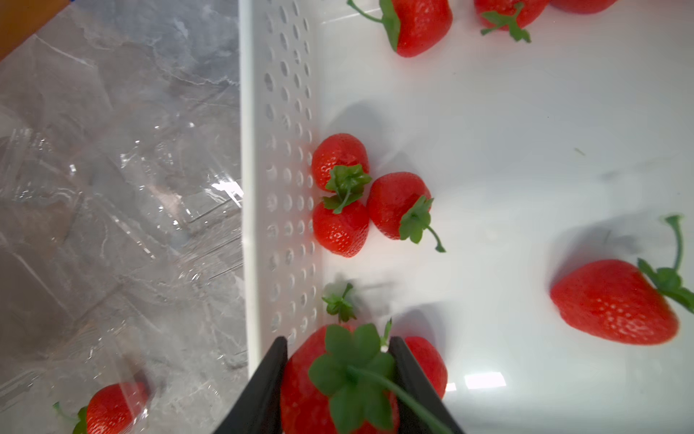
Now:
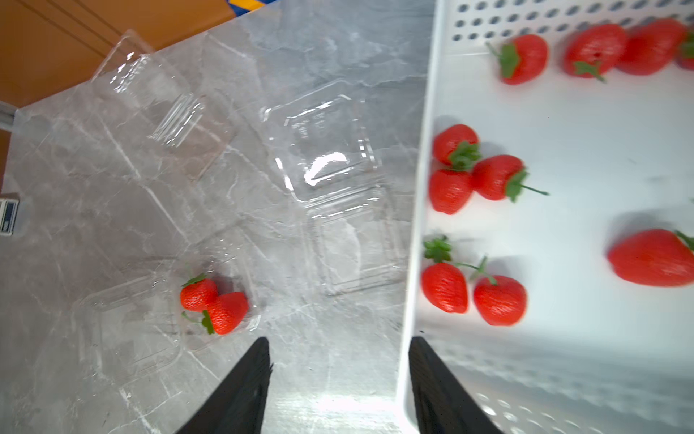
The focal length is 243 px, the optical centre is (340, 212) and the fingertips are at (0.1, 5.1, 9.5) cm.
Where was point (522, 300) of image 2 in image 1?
[441, 372]
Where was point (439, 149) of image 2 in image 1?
[317, 174]
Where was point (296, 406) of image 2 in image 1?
out of view
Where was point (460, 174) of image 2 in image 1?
[338, 216]
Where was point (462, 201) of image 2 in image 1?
[357, 241]
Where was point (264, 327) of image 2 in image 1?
[169, 410]
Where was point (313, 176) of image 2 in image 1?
[190, 219]
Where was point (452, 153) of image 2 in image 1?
[328, 181]
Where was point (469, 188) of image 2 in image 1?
[361, 226]
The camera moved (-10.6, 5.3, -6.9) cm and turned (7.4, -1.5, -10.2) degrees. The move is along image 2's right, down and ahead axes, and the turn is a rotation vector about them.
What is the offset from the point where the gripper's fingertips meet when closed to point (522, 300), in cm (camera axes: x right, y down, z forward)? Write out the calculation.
In image 1: (441, 372)
Lens distortion: small
Without the rotation = (441, 372) rotated by (-7.4, 1.5, 10.2) degrees = (423, 442)
Parallax in y = 442 - 300 = 142 px
Pixels from centre = 442 - 212 = 230 px
Depth = (focal length × move down - pixels from centre × move ahead) / parallax = (243 × 5.3 - 230 × (-6.9)) / 142 = (1287.9 - (-1587)) / 142 = 2874.9 / 142 = 20.2 cm
Right of the camera ≈ 15.2 cm
Down from the camera ≈ 6.8 cm
From the fingertips = (right, down, depth) - fingertips = (15.2, 6.8, 20.2) - (0.1, 5.1, 9.5) = (15.1, 1.7, 10.7) cm
Would the fingertips close on that exact spot? no
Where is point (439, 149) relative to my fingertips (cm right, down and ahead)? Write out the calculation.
In image 1: (317, 174)
Lens distortion: small
Without the rotation = (317, 174) rotated by (-7.4, 1.5, 10.2) degrees = (328, 203)
Parallax in x = 328 - 439 = -111 px
Pixels from centre = 328 - 340 = -12 px
Depth = (focal length × move right - pixels from centre × move ahead) / parallax = (243 × (-10.6) - (-12) × (-6.9)) / (-111) = (-2575.8 - 82.8) / (-111) = -2658.6 / (-111) = 24.0 cm
Right of the camera ≈ 9.8 cm
Down from the camera ≈ -5.8 cm
From the fingertips = (right, down, depth) - fingertips = (9.8, -5.8, 24.0) - (0.1, 5.1, 9.5) = (9.7, -10.9, 14.5) cm
Would the fingertips close on that exact spot? no
